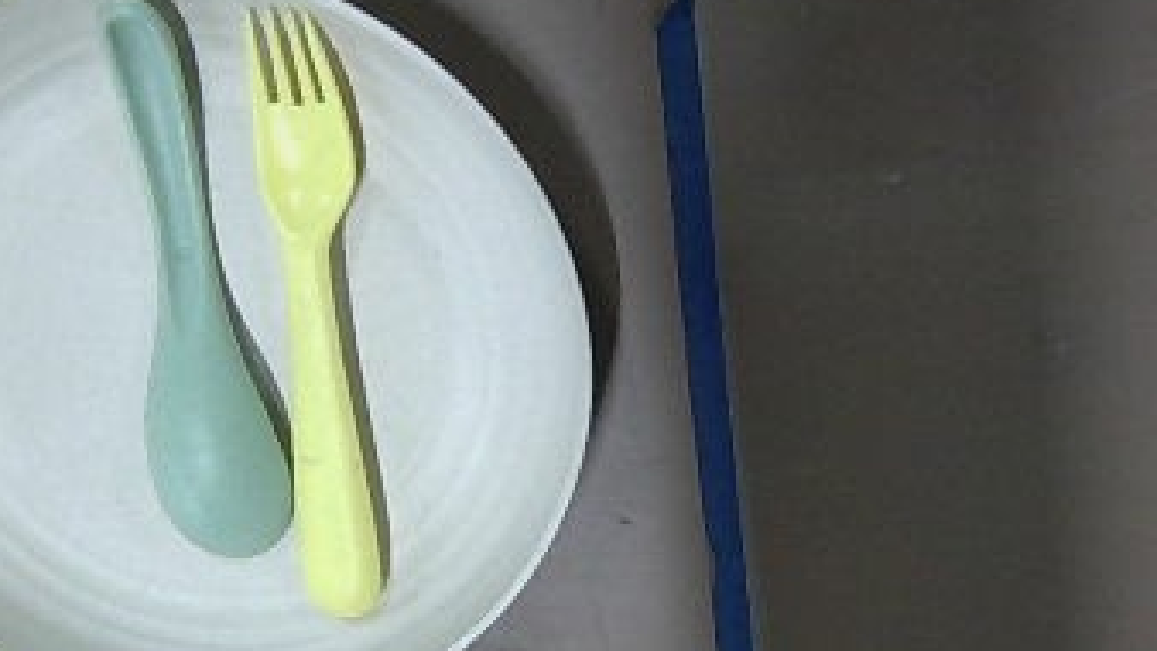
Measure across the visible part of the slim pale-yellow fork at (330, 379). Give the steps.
Physical size ≈ 15.9 cm
Edge pixels: (291, 11), (356, 614)
Size in the image = sqrt((356 - 291)^2 + (614 - 11)^2) = 606 px
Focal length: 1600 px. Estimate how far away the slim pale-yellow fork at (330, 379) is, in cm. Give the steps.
Depth = focal length * physical size / size in the image = 1600 * 15.9 / 606 = 42.0 cm
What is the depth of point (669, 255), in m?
0.418
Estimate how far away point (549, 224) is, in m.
0.402
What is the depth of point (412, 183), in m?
0.409
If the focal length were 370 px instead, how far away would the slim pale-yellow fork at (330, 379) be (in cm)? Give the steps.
Depth = focal length * physical size / size in the image = 370 * 15.9 / 606 = 9.7 cm
